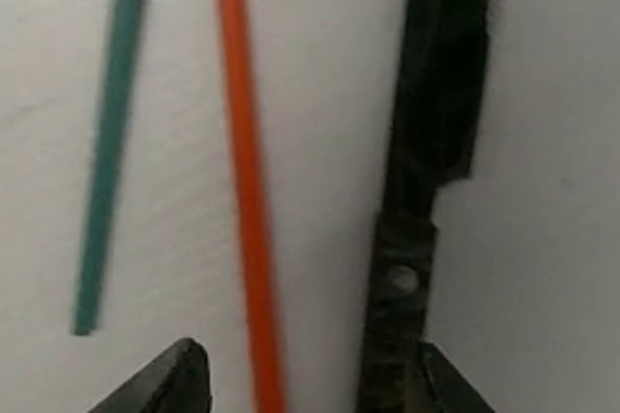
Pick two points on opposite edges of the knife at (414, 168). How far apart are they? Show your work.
Real size ≈ 1.5 cm
Edges: (387, 166), (464, 174)
Apparent size = sqrt((464 - 387)^2 + (174 - 166)^2) = 77 px
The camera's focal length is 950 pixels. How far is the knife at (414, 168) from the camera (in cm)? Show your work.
Distance = focal length * real size / apparent size = 950 * 1.5 / 77 = 18.5 cm
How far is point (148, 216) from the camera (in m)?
0.189
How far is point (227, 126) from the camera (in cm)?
18.3
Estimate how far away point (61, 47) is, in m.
0.177
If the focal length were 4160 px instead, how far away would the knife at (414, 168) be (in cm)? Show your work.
Distance = focal length * real size / apparent size = 4160 * 1.5 / 77 = 81.0 cm
